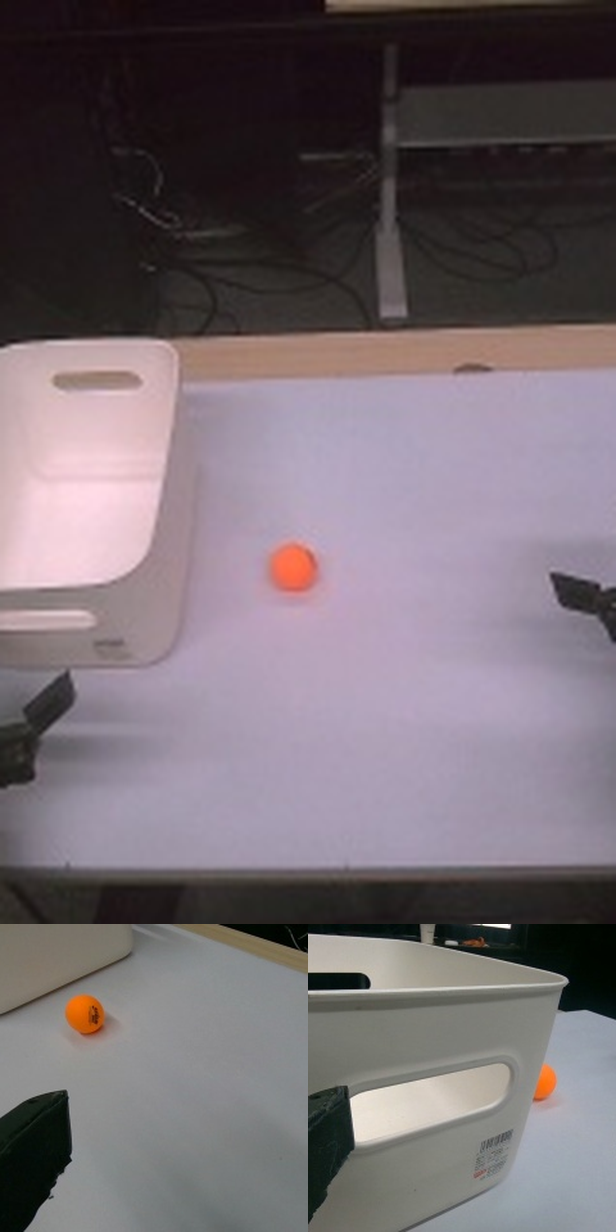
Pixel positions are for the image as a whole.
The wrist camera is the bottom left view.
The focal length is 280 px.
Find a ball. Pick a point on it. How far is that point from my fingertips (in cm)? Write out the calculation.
Where the fingertips would meet: pixel (200, 1094), depth ~ 11.2 cm
Ball: pixel (85, 1013), depth ~ 28.5 cm
Ahead = object depth - fingertip depth = 28.5 - 11.2 = 17.3 cm
Right of the fingertips ~ -10.4 cm
Down from the fingertips ~ -7.3 cm
Distance = sqrt(ahead**2 + right**2 + down**2) = sqrt(17.3**2 + (-10.4)**2 + (-7.3)**2) = 21.5 cm
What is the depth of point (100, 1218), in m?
0.184
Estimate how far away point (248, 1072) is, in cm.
26.0
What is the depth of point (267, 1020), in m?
0.308
